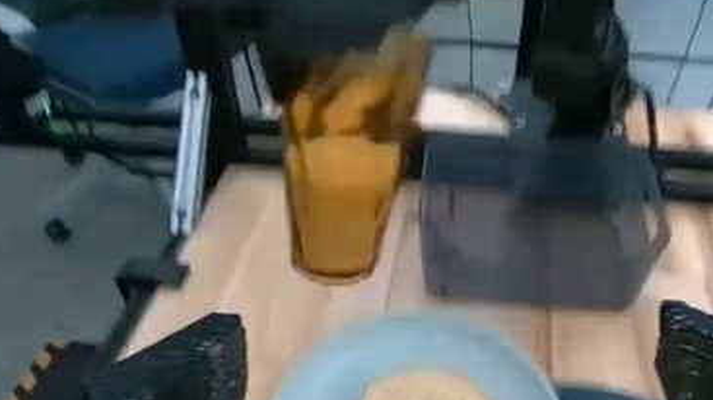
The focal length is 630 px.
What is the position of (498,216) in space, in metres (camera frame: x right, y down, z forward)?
(0.135, 0.016, 0.588)

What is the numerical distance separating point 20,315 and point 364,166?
152.3 centimetres

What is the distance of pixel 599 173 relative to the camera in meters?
0.567

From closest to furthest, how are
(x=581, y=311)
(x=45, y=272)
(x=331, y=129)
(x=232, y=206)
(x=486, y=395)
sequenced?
(x=331, y=129) < (x=486, y=395) < (x=581, y=311) < (x=232, y=206) < (x=45, y=272)

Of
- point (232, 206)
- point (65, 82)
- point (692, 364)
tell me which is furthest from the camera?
point (65, 82)

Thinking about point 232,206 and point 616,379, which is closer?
point 616,379

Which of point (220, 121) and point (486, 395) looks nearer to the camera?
point (486, 395)

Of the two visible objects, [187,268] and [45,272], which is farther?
[45,272]

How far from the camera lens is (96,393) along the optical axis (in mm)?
74

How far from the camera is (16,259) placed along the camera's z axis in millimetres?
1786

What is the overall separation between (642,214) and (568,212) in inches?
3.02

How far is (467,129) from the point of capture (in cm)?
72.2

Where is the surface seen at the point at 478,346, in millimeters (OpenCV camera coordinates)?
(92, 110, 465)

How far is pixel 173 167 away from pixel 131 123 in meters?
0.084

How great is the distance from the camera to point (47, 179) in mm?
2049

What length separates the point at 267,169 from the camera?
67.5cm

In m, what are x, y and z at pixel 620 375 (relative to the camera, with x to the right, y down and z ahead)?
(0.202, 0.134, 0.464)

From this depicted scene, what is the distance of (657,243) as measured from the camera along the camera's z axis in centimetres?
46.9

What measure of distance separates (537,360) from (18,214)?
184.5 cm

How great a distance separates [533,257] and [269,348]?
22.0 cm

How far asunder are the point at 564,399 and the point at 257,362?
0.764 ft

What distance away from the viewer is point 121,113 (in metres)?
0.728

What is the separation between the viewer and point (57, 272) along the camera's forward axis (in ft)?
5.707
